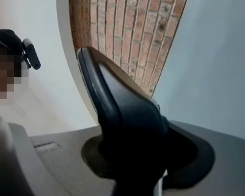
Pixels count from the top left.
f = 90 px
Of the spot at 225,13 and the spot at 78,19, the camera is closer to the spot at 225,13.
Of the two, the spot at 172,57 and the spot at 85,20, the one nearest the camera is the spot at 172,57.
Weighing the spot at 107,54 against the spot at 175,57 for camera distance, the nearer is the spot at 175,57.
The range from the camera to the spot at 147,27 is 14.6 inches.
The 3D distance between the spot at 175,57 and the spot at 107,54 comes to 17.5 inches.
